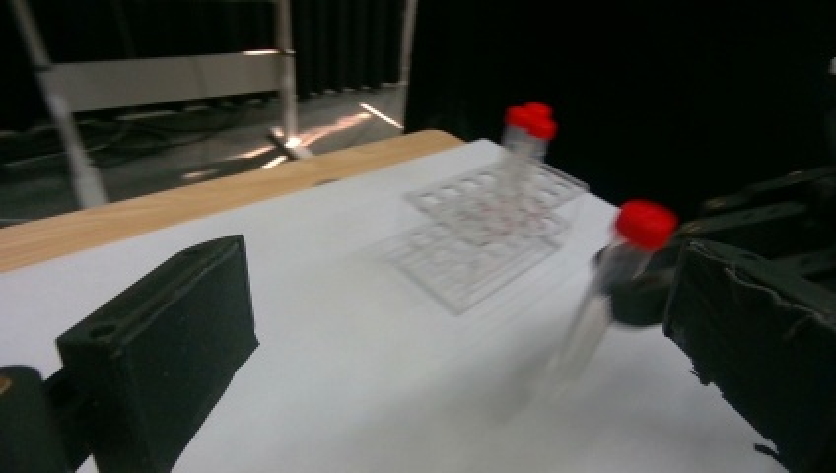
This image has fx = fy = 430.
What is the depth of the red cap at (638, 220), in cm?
15.6
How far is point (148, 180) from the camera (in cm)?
153.0
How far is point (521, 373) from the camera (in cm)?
30.2
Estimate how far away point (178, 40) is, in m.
1.752
